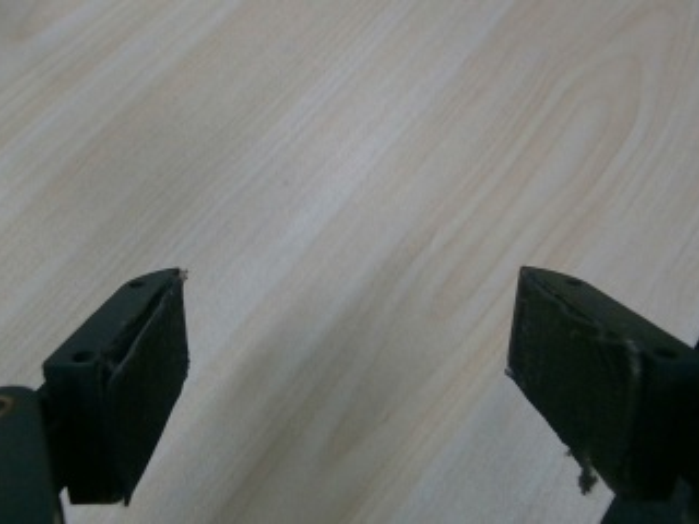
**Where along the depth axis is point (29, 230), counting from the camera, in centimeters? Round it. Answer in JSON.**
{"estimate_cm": 14}

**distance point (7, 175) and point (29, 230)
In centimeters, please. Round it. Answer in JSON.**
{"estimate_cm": 2}

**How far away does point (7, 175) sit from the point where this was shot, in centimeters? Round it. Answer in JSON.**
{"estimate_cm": 15}

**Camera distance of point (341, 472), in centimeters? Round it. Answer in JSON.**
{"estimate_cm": 13}

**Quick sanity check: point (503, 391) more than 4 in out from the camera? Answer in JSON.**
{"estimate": true}

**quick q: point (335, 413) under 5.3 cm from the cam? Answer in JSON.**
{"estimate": false}

